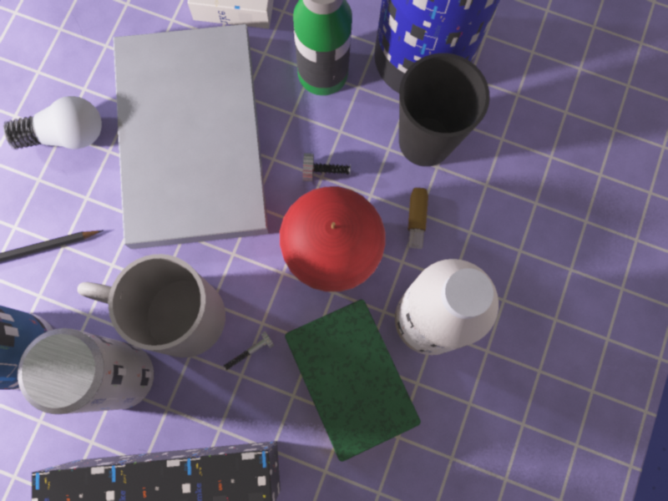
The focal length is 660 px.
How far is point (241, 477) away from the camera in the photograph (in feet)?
1.453

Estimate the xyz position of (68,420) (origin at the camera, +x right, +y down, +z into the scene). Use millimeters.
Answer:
(-214, 136, 532)

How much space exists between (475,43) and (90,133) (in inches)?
12.70

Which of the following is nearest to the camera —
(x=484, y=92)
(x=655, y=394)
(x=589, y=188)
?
(x=484, y=92)

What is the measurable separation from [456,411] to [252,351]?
173 mm

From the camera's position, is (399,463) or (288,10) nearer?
(399,463)

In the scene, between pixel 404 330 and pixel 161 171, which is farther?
pixel 161 171

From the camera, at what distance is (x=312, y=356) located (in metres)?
0.516

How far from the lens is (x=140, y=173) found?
0.555 metres

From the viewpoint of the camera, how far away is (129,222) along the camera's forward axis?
0.546 metres

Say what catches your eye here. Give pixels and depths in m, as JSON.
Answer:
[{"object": "bolt", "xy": [250, 351], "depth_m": 0.536}, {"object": "mug", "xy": [162, 306], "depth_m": 0.549}, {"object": "box", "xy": [188, 137], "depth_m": 0.562}, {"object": "cup", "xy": [439, 106], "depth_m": 0.567}]

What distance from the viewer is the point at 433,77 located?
528 mm

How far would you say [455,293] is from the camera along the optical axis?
0.407 m

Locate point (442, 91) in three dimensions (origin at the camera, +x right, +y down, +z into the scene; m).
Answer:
(0.089, -0.131, 0.546)

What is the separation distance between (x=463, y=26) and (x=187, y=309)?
1.013ft

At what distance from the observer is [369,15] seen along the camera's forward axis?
2.009ft

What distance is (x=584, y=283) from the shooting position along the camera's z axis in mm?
563

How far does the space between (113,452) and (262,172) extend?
261 mm
